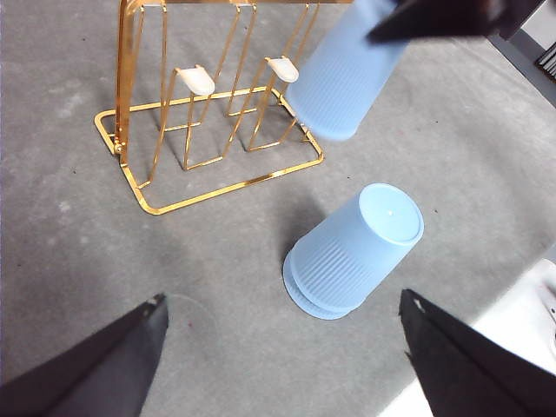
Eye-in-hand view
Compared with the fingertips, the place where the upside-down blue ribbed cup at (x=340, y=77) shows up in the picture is higher.
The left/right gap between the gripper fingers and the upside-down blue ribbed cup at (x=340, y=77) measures 1.4 in right.
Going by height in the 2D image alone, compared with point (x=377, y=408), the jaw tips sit higher.
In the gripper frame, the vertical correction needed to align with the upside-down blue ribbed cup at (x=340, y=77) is 2.4 in up.
